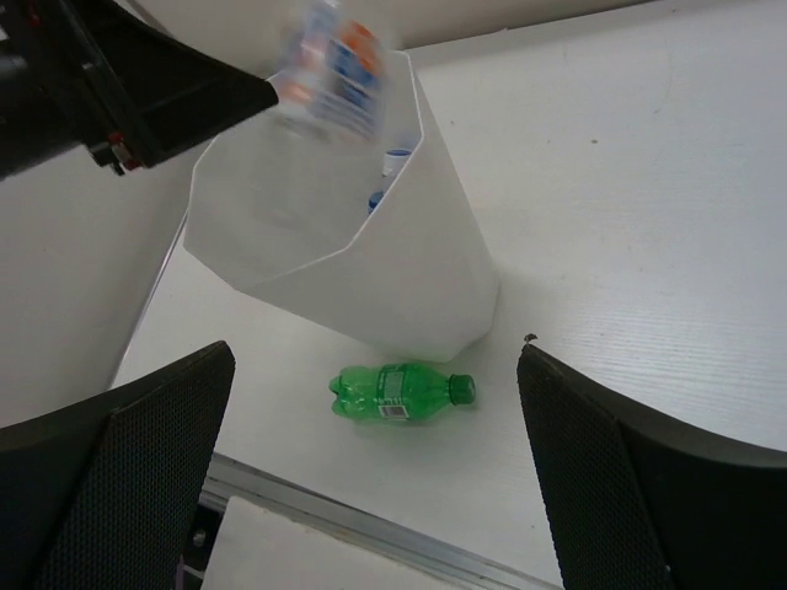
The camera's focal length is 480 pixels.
how far do I still have to push forward to be even with the bin at [370, 272] -> 139 millimeters
What's the sideways correction so the jaws line up with the bin at [370, 272]? -> left by 10 millimeters
